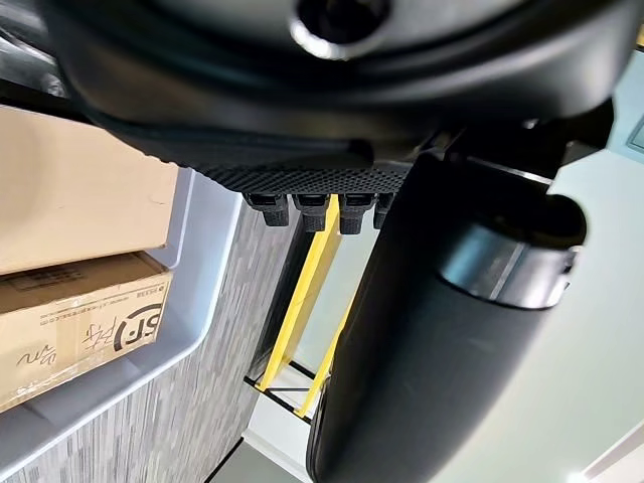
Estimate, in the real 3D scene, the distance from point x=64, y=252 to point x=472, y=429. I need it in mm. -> 456
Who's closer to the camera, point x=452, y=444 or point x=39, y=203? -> point x=452, y=444
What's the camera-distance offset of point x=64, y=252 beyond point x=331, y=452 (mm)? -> 284
